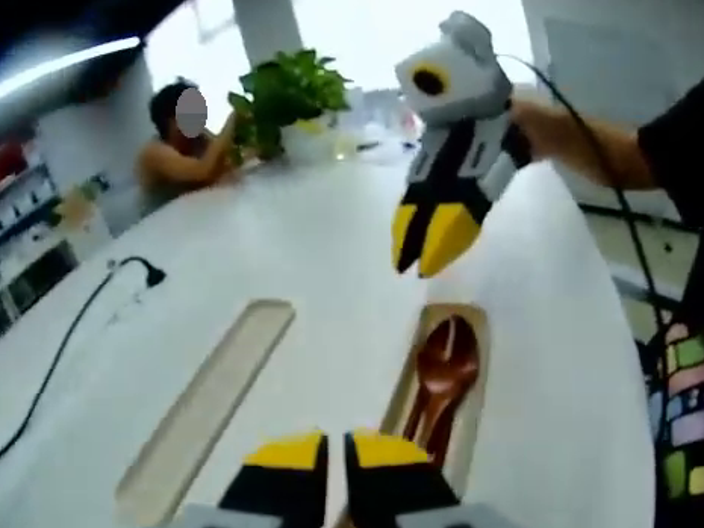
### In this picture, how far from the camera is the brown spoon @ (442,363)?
The camera depth at the brown spoon @ (442,363) is 183 mm.

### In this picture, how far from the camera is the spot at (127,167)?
The camera depth at the spot at (127,167) is 3851 mm.

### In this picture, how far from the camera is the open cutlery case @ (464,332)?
The camera depth at the open cutlery case @ (464,332) is 195 mm.

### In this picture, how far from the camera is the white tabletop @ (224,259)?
The camera depth at the white tabletop @ (224,259) is 439 mm.

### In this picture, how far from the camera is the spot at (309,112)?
The camera depth at the spot at (309,112) is 854 mm.

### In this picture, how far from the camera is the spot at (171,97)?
The camera depth at the spot at (171,97) is 972 mm.

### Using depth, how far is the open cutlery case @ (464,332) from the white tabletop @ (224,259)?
The open cutlery case @ (464,332) and the white tabletop @ (224,259) are 361 mm apart.

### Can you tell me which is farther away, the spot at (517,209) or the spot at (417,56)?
Ranking the spot at (517,209) and the spot at (417,56) by depth, the farther comes out as the spot at (517,209).

